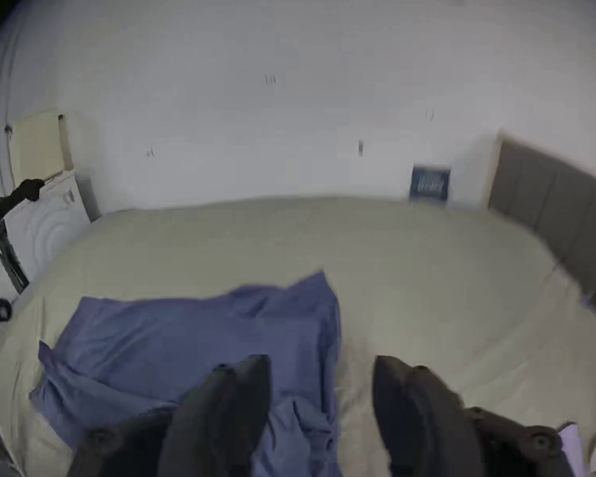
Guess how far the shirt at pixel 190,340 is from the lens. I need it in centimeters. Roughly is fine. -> 33 cm.
